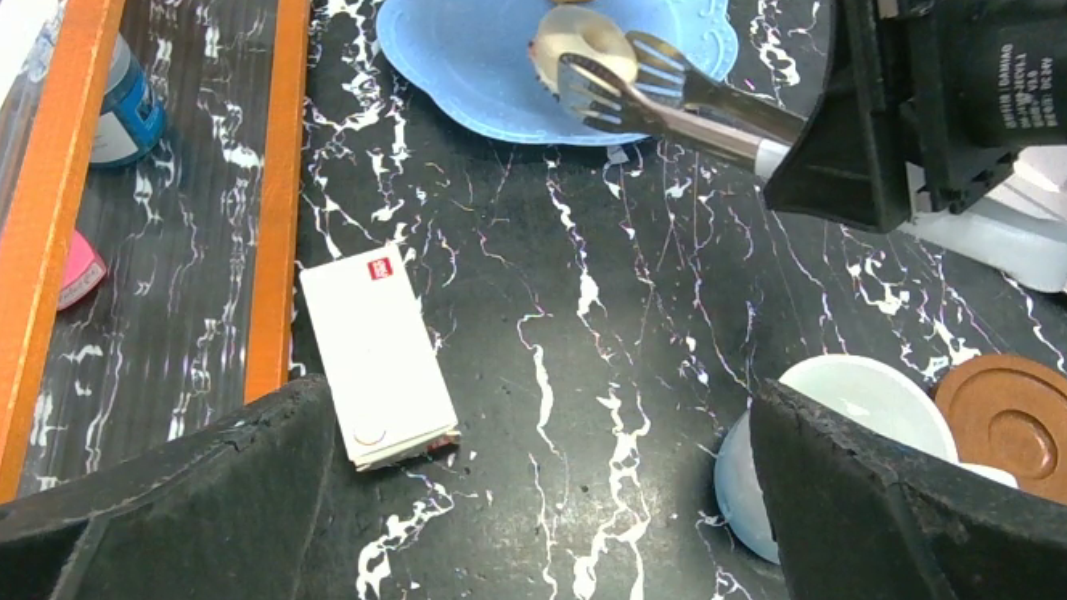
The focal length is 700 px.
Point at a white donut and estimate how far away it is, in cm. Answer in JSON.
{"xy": [580, 31], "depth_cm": 40.8}
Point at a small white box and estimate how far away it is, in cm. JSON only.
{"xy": [396, 412], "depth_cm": 34.5}
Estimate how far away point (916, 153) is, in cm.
27.8
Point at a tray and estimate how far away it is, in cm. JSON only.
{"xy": [457, 21], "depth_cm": 50.1}
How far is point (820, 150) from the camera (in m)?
0.305
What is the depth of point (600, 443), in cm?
38.2
